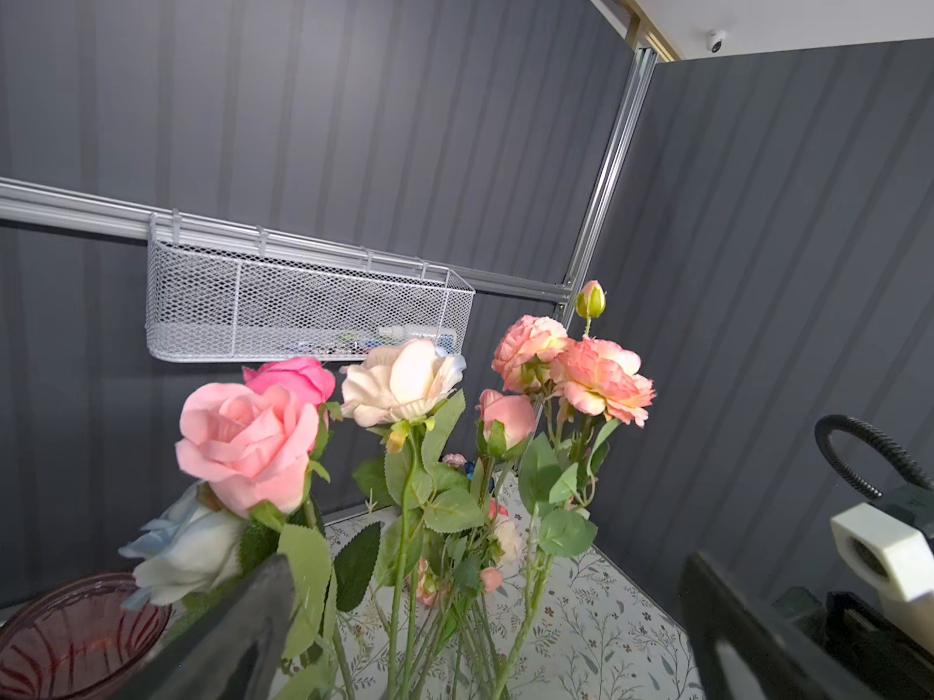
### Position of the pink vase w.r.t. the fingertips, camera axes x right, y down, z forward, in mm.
(-331, 171, 219)

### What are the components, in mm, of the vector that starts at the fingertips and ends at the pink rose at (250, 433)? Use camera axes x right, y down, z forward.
(-102, -17, 76)

